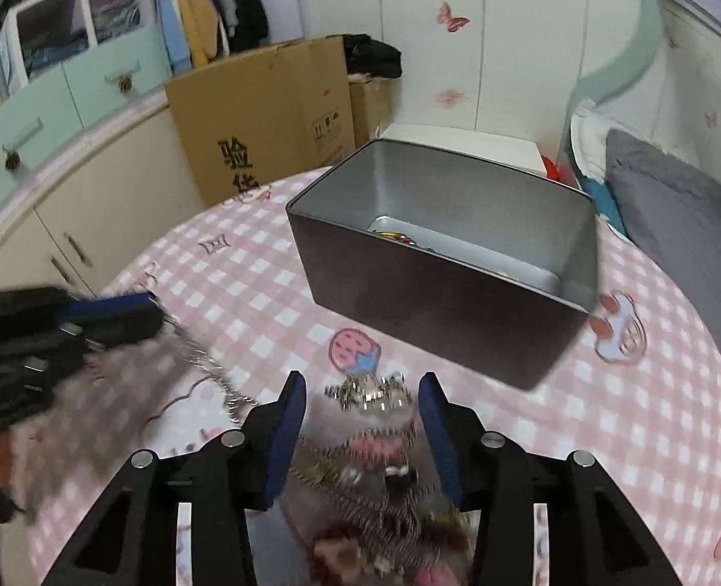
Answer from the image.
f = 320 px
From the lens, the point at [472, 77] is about 98 centimeters away.
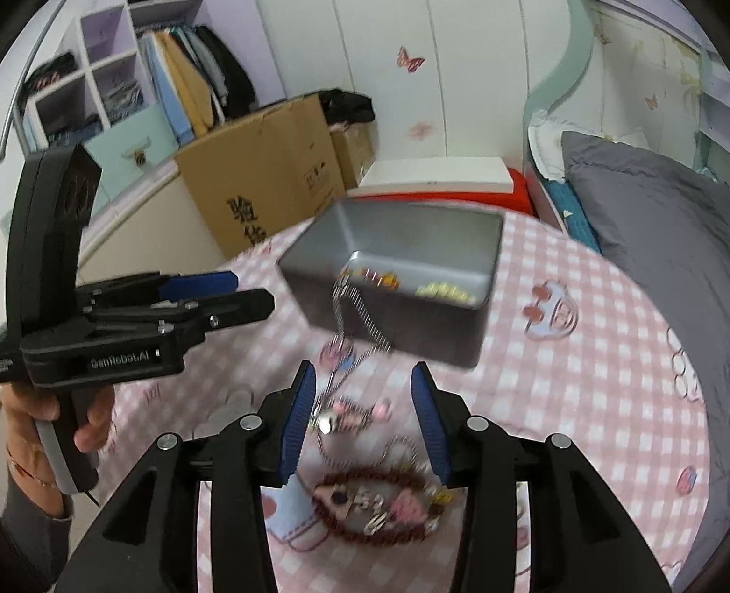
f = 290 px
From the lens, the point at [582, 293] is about 20 centimeters away.
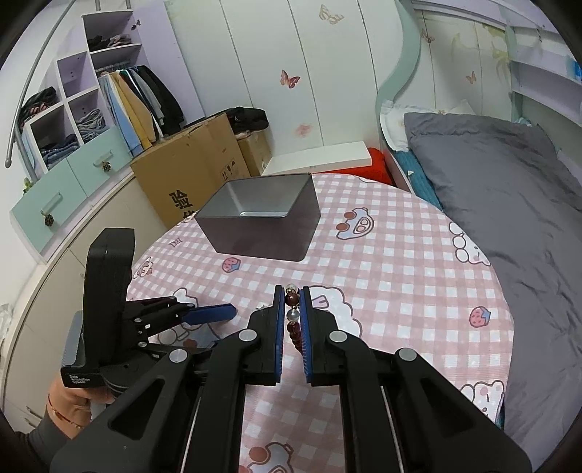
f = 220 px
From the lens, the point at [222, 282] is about 27 centimeters away.
